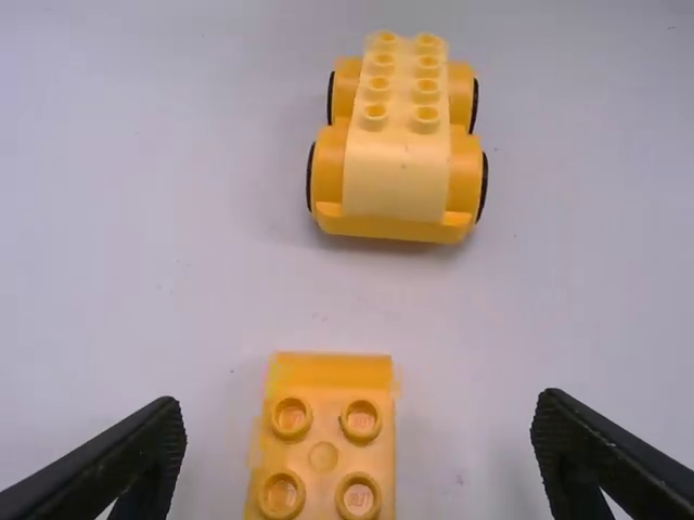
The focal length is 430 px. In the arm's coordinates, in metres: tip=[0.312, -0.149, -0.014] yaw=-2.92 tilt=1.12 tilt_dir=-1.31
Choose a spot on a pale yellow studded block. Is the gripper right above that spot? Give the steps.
Pale yellow studded block: pixel (398, 135)
Going straight down, the gripper lands at: (358, 417)
Gap right in the picture ≈ 0.014 m
Gap up in the picture ≈ 0.079 m
Picture right, in the arm's axes = (cos(yaw), sin(yaw)) = (cos(-2.92), sin(-2.92)) = (-0.976, -0.220)
Picture up, in the arm's axes = (-sin(yaw), cos(yaw)) = (0.220, -0.976)
Move = gap right · picture right + gap up · picture up = 0.014 · (-0.976, -0.220) + 0.079 · (0.220, -0.976) = (0.004, -0.080) m
Target = tip + move = (0.312, -0.149) + (0.004, -0.080) = (0.316, -0.229) m
Distance to move = √(0.004² + (-0.080)²) = 0.080 m
Lined up (within 0.02 m)? 0.080 ≥ 0.02, so no
